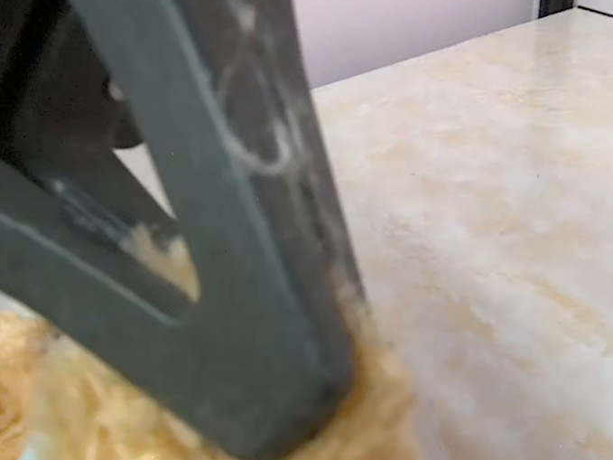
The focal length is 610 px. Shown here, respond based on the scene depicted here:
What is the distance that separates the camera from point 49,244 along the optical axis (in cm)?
6.5

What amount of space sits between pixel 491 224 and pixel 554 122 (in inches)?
6.17

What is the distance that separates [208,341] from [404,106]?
54.0 centimetres

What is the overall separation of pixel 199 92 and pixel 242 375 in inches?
0.95

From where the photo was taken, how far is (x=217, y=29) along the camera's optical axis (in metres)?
0.056

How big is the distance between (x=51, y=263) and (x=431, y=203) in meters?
0.387

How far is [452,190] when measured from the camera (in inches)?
17.53

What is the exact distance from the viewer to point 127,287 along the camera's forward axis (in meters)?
0.062

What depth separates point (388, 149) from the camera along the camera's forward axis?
510mm

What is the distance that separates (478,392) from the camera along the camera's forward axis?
290 mm

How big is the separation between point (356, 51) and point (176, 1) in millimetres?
685

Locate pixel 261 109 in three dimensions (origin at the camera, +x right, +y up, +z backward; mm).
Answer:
(-4, 10, -57)

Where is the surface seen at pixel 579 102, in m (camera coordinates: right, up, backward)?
(0.233, 0.099, -0.536)

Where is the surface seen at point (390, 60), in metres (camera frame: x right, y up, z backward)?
(0.097, 0.181, -0.737)

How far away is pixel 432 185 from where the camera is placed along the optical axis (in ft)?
1.493

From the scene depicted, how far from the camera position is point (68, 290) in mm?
64

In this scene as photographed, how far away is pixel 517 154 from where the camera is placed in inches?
18.75
